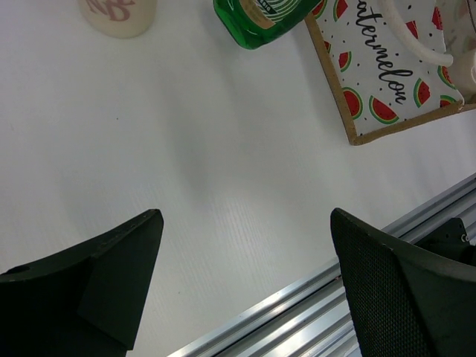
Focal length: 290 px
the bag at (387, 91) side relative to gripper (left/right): right
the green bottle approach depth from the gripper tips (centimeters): 20.1
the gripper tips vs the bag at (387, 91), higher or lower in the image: lower
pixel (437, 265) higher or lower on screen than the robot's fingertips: lower
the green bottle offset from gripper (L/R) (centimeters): right 1.0
